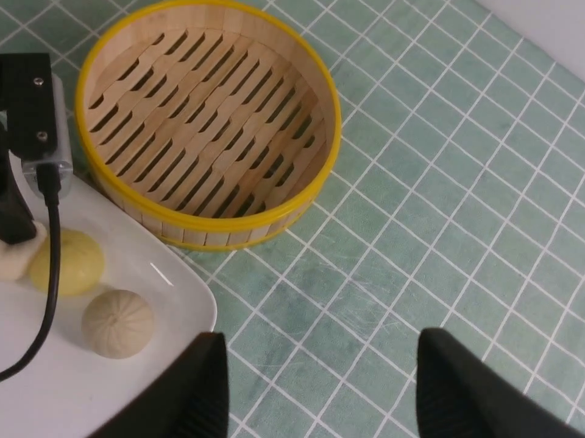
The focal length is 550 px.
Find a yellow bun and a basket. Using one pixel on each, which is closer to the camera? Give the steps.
Yellow bun: at (82, 260), depth ≈ 42.3 cm
Basket: at (209, 110), depth ≈ 50.9 cm
Comparison: 42.3 < 50.9
Answer: yellow bun
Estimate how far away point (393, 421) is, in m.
0.469
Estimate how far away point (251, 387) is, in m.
0.455
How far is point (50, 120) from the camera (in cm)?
32.5
